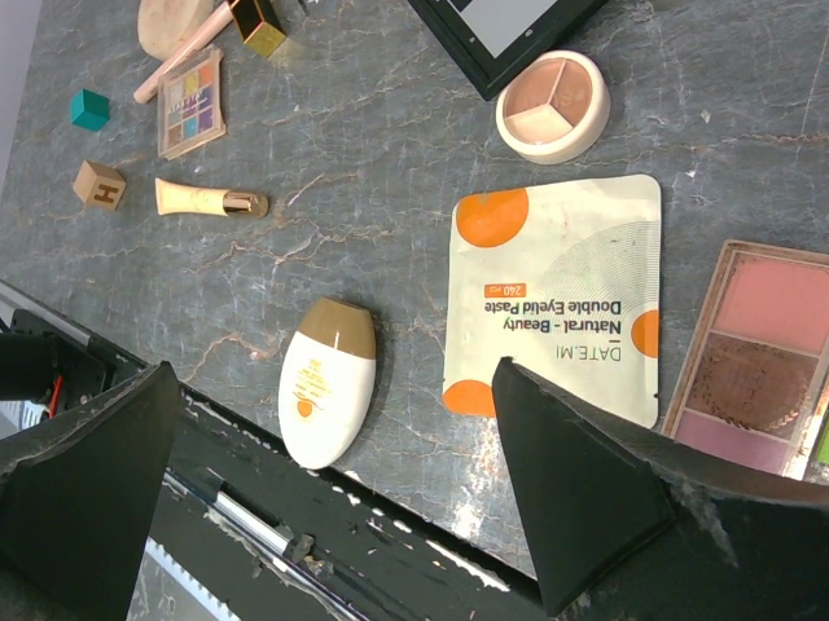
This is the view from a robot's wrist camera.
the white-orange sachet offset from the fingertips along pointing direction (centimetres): 8.8
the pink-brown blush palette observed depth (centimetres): 20.6
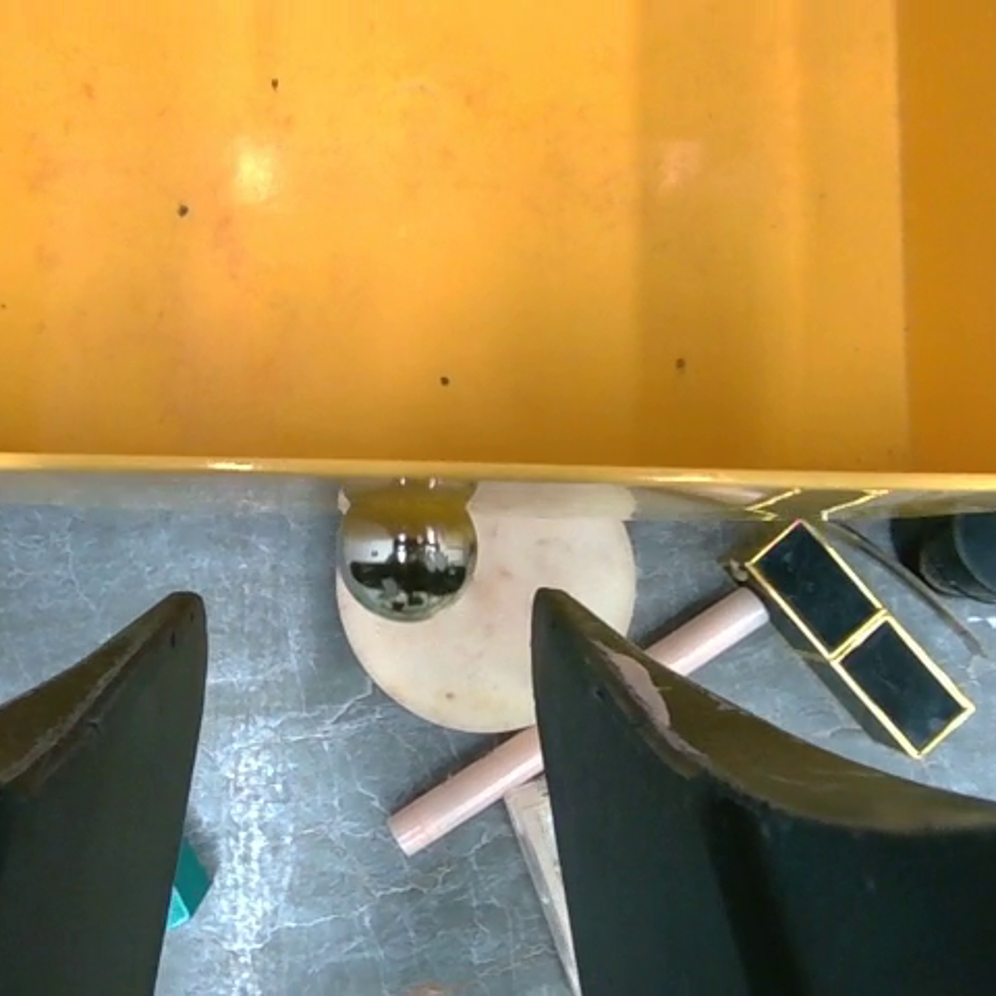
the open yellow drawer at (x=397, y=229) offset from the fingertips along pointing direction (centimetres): 8.0
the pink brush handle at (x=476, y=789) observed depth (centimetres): 26.4
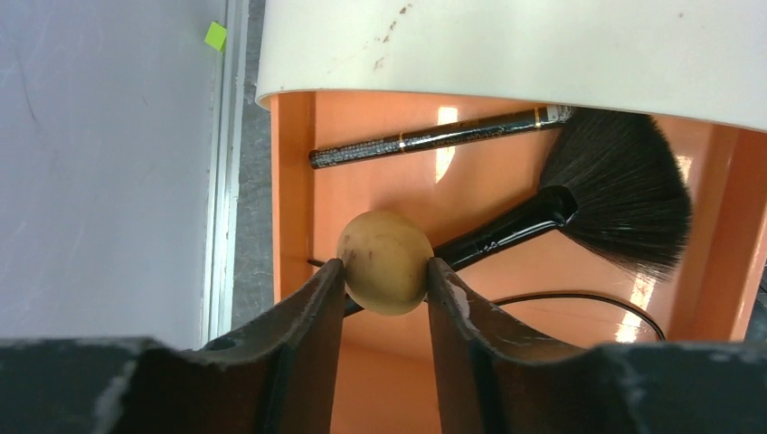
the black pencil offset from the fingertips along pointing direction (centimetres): 5.3
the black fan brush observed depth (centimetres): 15.2
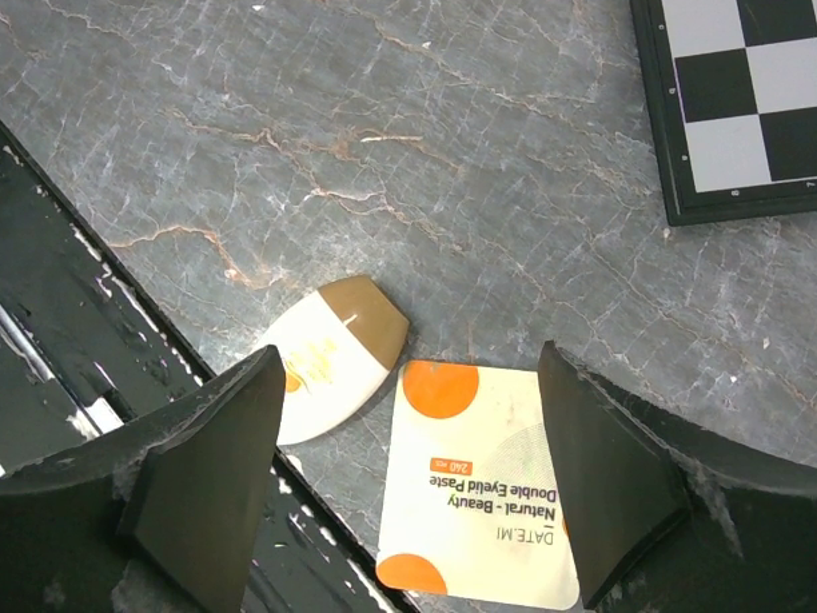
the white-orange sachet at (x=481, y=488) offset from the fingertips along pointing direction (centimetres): 2.5
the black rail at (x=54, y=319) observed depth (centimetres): 32.6
